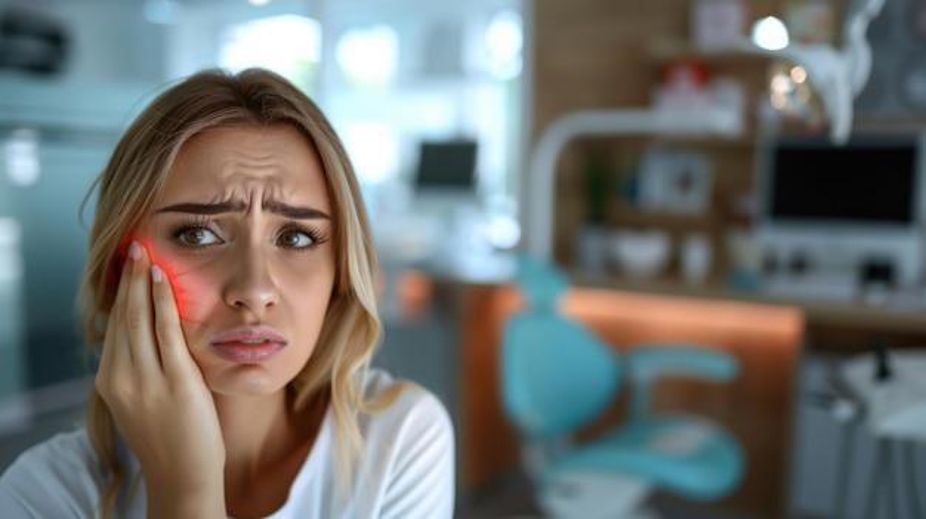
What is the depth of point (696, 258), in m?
3.04
